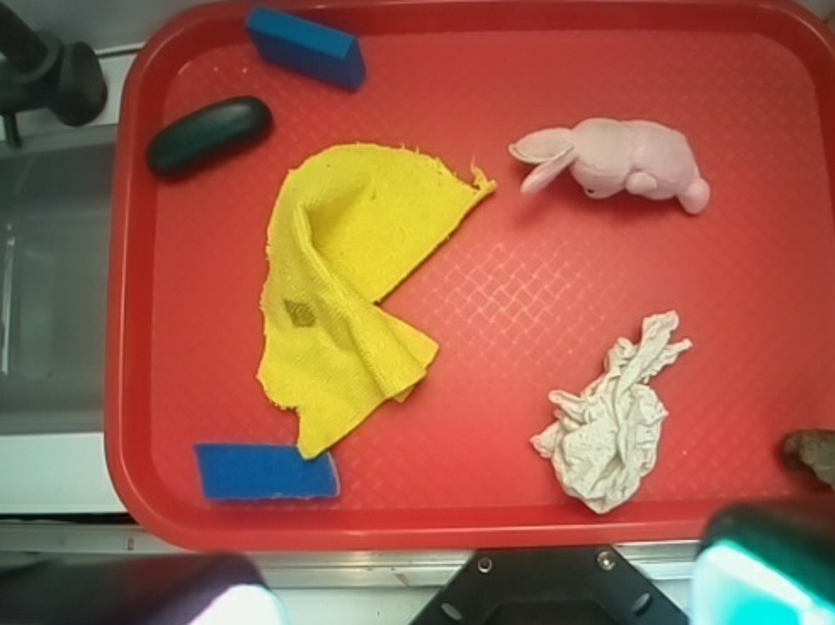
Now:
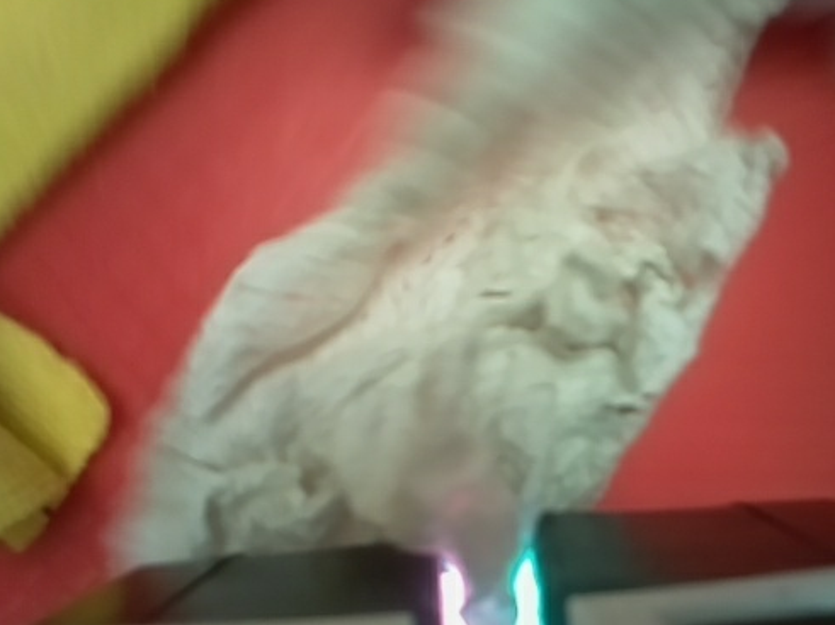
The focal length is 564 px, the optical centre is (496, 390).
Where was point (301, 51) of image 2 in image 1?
[510, 214]
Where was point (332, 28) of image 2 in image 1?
[521, 205]
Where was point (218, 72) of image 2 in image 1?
[481, 221]
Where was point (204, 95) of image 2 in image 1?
[477, 229]
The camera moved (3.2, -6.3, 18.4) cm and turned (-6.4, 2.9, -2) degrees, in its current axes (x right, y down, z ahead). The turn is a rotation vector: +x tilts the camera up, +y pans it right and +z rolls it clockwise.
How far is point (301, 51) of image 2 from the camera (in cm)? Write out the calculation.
Same point in image 1: (510, 214)
Lens distortion: too large to triangulate
Estimated depth ≈ 9.8 cm
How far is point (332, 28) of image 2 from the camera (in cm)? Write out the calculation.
Same point in image 1: (521, 205)
Lens distortion: too large to triangulate
Estimated depth ≈ 9.7 cm
